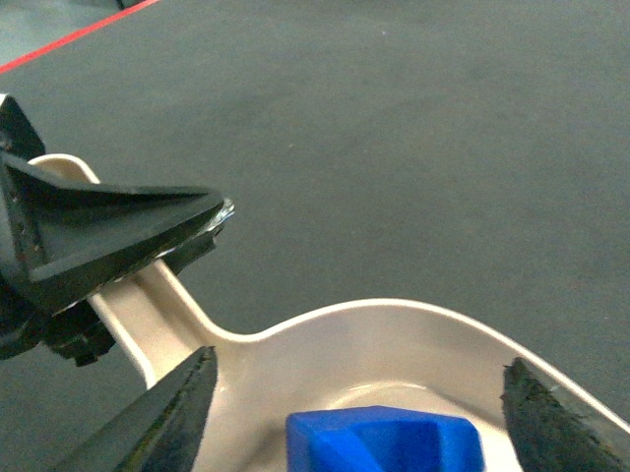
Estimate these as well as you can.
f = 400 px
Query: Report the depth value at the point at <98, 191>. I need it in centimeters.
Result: 15.0 cm
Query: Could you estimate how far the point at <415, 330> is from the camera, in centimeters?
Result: 17.2 cm
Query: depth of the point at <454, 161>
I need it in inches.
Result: 20.3 in
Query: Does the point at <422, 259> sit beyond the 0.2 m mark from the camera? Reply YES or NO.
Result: YES
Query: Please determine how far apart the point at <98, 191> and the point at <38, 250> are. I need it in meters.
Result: 0.030 m
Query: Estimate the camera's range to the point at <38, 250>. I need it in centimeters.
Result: 13.8 cm
